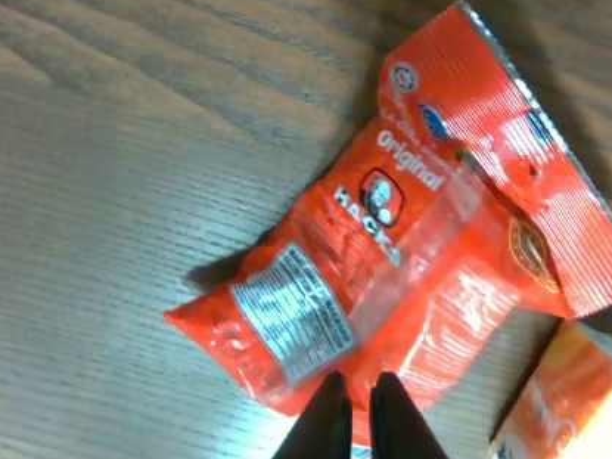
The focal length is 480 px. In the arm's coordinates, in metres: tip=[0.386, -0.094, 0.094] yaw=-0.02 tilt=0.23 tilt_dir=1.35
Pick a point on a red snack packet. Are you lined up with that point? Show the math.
Red snack packet: pixel (426, 260)
Where the gripper would land: (343, 271)
Gap right in the image ≈ 0.028 m
Gap up in the image ≈ 0.007 m
Image right, in the arm's axes = (cos(yaw), sin(yaw)) = (cos(-0.02), sin(-0.02)) = (1.000, -0.020)
Image up, in the arm's axes = (-sin(yaw), cos(yaw)) = (0.020, 1.000)
Move = gap right × image right + gap up × image up = 0.028 × (1.000, -0.020) + 0.007 × (0.020, 1.000) = (0.028, 0.006) m
New position = tip + move = (0.386, -0.094) + (0.028, 0.006) = (0.414, -0.088) m
Distance to move = √(0.028² + 0.006²) = 0.029 m
Lined up (within 0.02 m)? 0.029 ≥ 0.02, so no
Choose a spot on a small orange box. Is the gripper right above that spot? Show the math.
Small orange box: pixel (589, 412)
Where the gripper would land: (343, 271)
Gap right in the image ≈ 0.086 m
Gap up in the image ≈ -0.045 m
Image right, in the arm's axes = (cos(yaw), sin(yaw)) = (cos(-0.02), sin(-0.02)) = (1.000, -0.020)
Image up, in the arm's axes = (-sin(yaw), cos(yaw)) = (0.020, 1.000)
Move = gap right × image right + gap up × image up = 0.086 × (1.000, -0.020) + (-0.045) × (0.020, 1.000) = (0.085, -0.047) m
New position = tip + move = (0.386, -0.094) + (0.085, -0.047) = (0.471, -0.141) m
Distance to move = √(0.085² + (-0.047)²) = 0.097 m
Lined up (within 0.02 m)? 0.097 ≥ 0.02, so no
